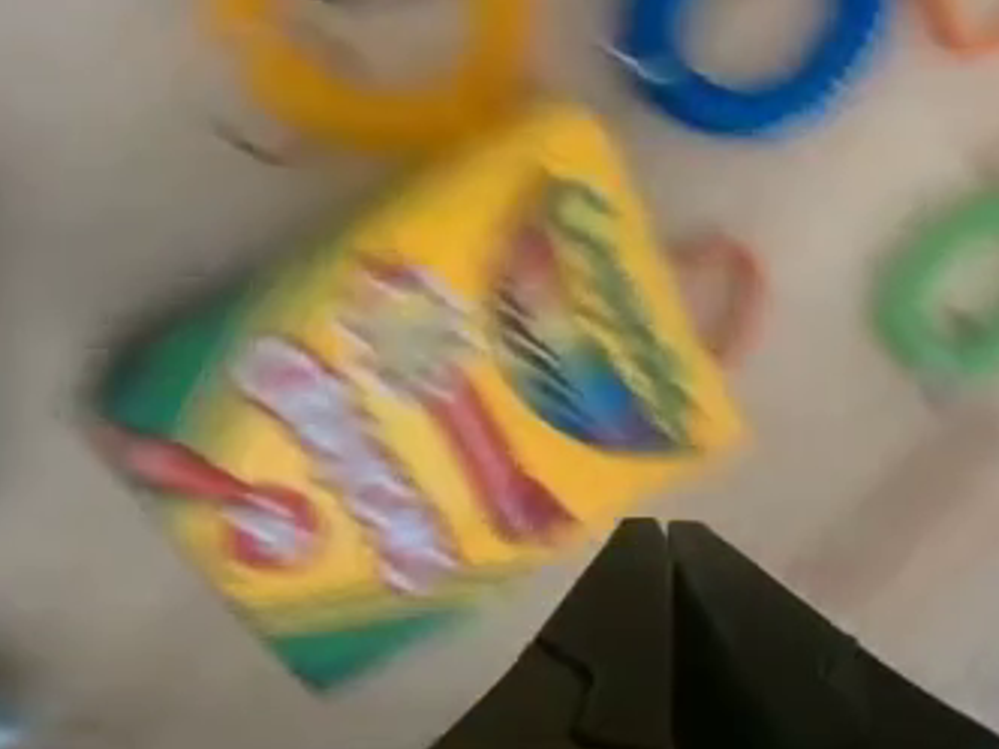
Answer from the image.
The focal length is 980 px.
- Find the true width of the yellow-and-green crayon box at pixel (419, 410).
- About 9.6 centimetres.
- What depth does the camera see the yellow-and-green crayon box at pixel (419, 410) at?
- About 16.7 centimetres.
